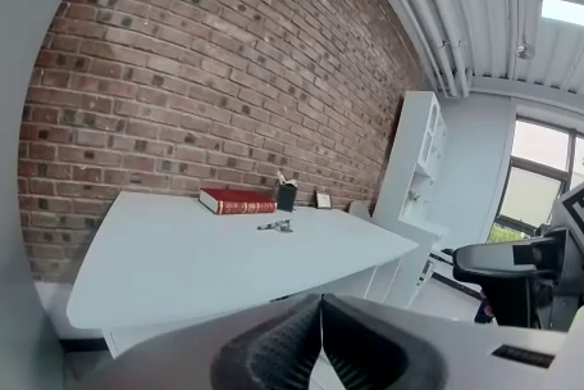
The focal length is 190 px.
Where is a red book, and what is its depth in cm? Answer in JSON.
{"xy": [227, 203], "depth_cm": 61.1}
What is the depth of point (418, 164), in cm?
149.1
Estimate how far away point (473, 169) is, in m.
2.063
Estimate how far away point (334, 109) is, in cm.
109.0
